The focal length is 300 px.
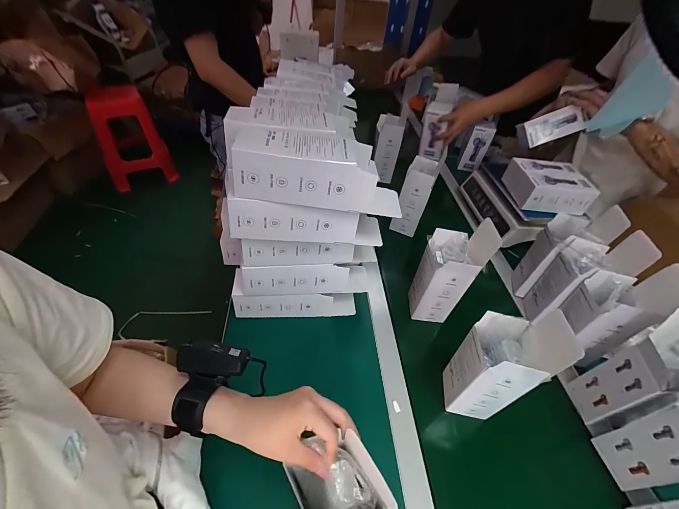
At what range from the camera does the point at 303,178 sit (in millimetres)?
401

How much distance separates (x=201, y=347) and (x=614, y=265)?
2.196ft

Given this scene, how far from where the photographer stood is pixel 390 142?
904 mm

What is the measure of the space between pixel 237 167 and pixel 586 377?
67.1 cm

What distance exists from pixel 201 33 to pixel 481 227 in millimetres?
880

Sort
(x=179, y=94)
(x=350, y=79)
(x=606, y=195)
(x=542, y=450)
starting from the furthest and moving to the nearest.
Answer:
(x=179, y=94), (x=350, y=79), (x=606, y=195), (x=542, y=450)

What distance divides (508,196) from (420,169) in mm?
267

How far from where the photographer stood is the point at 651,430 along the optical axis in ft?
1.371

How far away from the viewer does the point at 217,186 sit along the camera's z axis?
192.7 centimetres

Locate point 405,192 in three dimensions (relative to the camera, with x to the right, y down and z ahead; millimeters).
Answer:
(163, -156, 753)

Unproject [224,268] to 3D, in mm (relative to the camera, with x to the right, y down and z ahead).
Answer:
(-794, 97, 2086)

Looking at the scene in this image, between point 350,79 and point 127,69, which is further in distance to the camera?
point 127,69

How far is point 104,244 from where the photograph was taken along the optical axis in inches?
74.60

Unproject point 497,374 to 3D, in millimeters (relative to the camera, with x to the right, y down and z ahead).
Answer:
(218, 166, 416)

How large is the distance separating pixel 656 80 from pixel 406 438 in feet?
1.817

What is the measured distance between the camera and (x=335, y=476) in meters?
0.285

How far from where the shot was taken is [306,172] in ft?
1.299

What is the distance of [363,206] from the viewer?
438 mm

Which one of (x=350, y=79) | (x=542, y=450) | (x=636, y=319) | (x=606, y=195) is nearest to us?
(x=636, y=319)

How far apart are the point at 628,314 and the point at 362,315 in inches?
17.47

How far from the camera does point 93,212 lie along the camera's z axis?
183.8 centimetres

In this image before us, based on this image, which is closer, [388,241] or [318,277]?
[318,277]

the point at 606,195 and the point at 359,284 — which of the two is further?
the point at 606,195
